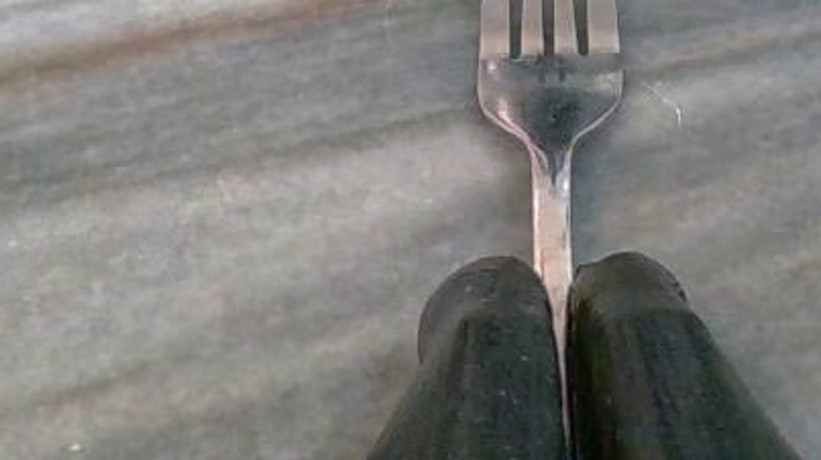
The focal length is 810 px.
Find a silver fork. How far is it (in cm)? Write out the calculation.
Position in the image: (544, 94)
Endpoints: (483, 109), (612, 109)
Apparent size = 612 − 483 = 129 px
Real size ≈ 2.1 cm
Distance = focal length × real size ÷ apparent size = 810 × 2.1 ÷ 129 = 13.2 cm
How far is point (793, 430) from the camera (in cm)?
10.1
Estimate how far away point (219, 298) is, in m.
0.119
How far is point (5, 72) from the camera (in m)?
0.153
